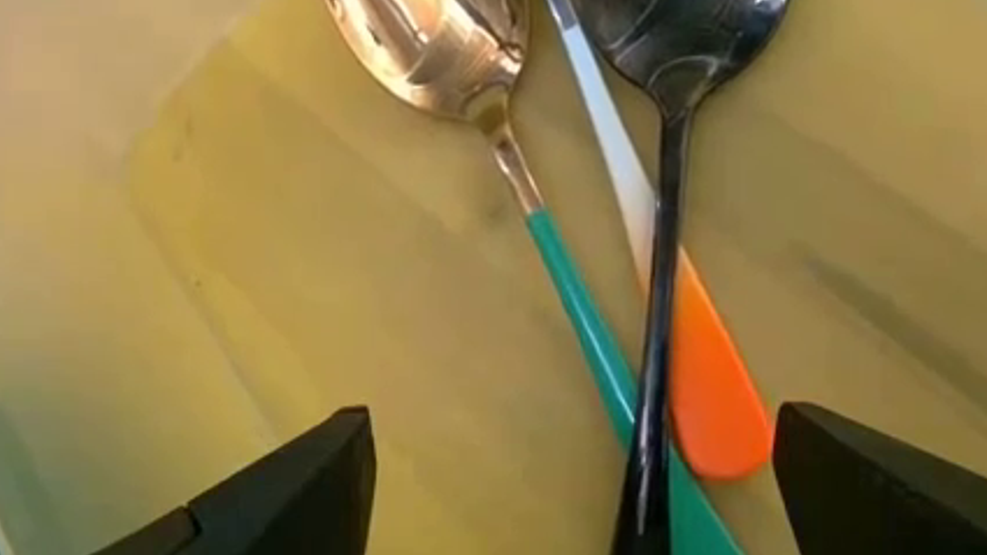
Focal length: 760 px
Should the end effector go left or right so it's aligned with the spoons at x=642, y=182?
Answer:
right
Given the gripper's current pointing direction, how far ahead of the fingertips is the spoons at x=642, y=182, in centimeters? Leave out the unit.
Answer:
5.6
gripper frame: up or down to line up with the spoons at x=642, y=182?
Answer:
up
